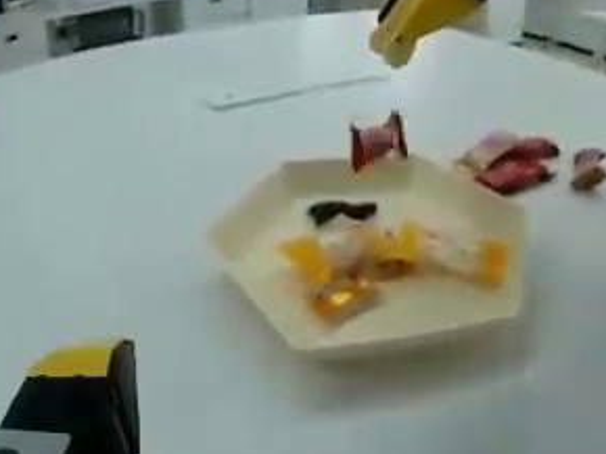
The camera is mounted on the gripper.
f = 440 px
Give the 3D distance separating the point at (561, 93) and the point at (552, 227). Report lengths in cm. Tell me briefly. Measured in 3D, the distance from the point at (561, 93) to the point at (552, 227) is 41.8 centimeters.
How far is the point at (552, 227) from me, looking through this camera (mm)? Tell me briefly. Relative to the camera, the point at (552, 227) sits at a depth of 321 millimeters.
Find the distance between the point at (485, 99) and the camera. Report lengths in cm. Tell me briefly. The distance between the lens and the point at (485, 99) is 57.6 centimeters.
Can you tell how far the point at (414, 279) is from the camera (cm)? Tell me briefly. The camera is separated from the point at (414, 279) by 27.8 centimeters.
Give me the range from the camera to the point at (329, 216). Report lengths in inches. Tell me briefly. The point at (329, 216) appears at a camera distance of 13.1 inches.
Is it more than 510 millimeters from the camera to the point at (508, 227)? no
